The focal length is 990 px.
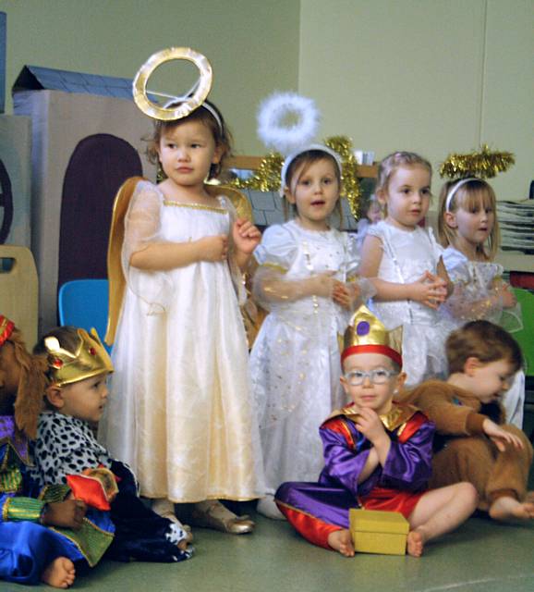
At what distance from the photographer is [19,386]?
2.31 metres

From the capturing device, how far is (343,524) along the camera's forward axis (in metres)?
2.61

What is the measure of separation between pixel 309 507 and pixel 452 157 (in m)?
1.78

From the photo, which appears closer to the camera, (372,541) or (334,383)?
(372,541)

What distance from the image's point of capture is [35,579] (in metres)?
2.21

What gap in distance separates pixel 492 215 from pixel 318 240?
910 millimetres

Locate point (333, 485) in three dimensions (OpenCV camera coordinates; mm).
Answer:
(183, 517, 2705)

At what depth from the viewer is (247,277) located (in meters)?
3.03

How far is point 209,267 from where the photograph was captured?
271 centimetres

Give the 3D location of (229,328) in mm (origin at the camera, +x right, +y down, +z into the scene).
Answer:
(-102, 90, 2705)

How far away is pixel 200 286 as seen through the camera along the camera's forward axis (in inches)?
106

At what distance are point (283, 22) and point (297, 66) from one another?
1.05ft

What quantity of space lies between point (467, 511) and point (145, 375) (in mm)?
939

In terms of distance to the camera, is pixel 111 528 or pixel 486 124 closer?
pixel 111 528

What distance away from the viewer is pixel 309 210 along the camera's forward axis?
3.09 meters

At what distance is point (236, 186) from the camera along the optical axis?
13.5ft

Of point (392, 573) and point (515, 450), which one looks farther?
point (515, 450)

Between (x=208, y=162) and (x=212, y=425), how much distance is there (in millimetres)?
731

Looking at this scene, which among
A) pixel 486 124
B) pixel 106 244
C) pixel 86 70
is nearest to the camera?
pixel 106 244

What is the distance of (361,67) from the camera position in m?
6.45

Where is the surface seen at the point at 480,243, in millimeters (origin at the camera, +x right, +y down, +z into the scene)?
(804, -196, 3721)

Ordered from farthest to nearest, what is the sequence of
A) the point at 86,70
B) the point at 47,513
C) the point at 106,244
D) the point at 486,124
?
the point at 486,124 > the point at 86,70 > the point at 106,244 > the point at 47,513

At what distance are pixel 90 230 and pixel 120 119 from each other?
40 cm
